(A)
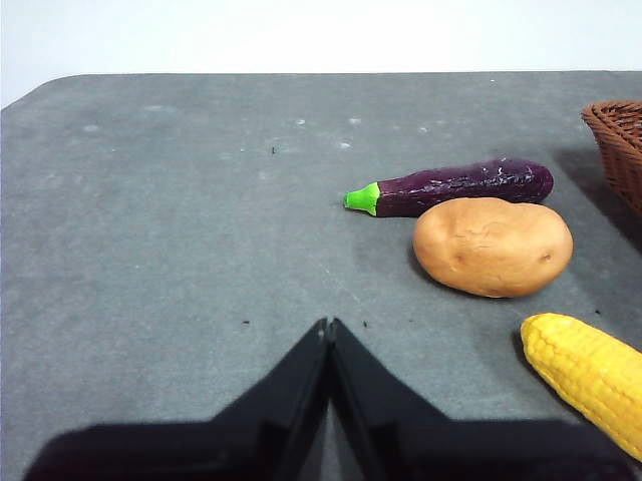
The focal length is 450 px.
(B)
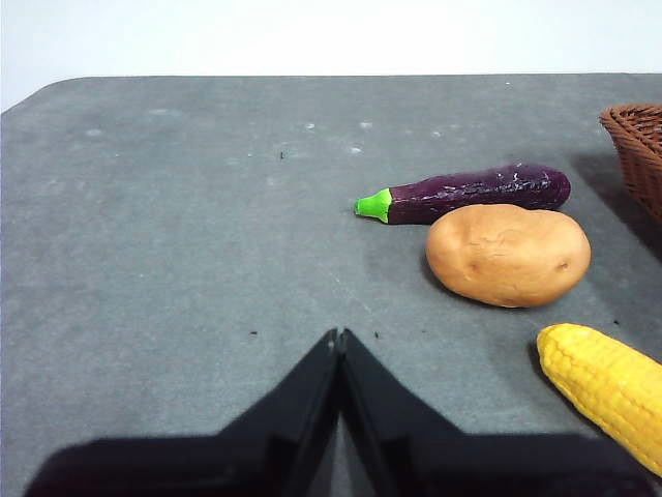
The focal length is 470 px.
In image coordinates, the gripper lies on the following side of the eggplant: left.
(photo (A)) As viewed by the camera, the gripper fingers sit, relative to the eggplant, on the left.
